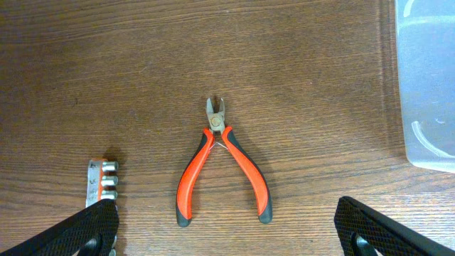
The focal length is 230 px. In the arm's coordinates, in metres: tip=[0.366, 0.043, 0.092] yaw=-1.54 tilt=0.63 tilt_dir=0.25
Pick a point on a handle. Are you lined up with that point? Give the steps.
Handle: pixel (252, 171)
Spot straight below the gripper: (245, 188)
Error right in the picture ≈ 0.005 m
Error up in the picture ≈ 0.014 m
Picture right, in the arm's axes = (cos(yaw), sin(yaw)) = (cos(-1.54), sin(-1.54)) = (0.031, -1.000)
Picture up, in the arm's axes = (-sin(yaw), cos(yaw)) = (1.000, 0.031)
Move = error right * picture right + error up * picture up = 0.005 * (0.031, -1.000) + 0.014 * (1.000, 0.031) = (0.014, -0.005) m
New position = tip + move = (0.366, 0.043) + (0.014, -0.005) = (0.380, 0.038) m
Distance to move = sqrt(0.014^2 + (-0.005)^2) = 0.015 m
Lined up (within 0.02 m)? 0.015 < 0.02, so yes
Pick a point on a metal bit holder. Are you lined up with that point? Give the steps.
Metal bit holder: pixel (102, 171)
Spot straight below the gripper: (245, 188)
Error right in the picture ≈ -0.122 m
Error up in the picture ≈ 0.013 m
Picture right, in the arm's axes = (cos(yaw), sin(yaw)) = (cos(-1.54), sin(-1.54)) = (0.031, -1.000)
Picture up, in the arm's axes = (-sin(yaw), cos(yaw)) = (1.000, 0.031)
Move = error right * picture right + error up * picture up = -0.122 * (0.031, -1.000) + 0.013 * (1.000, 0.031) = (0.009, 0.122) m
New position = tip + move = (0.366, 0.043) + (0.009, 0.122) = (0.375, 0.165) m
Distance to move = sqrt(0.009^2 + 0.122^2) = 0.122 m
Lined up (within 0.02 m)? 0.122 >= 0.02, so no
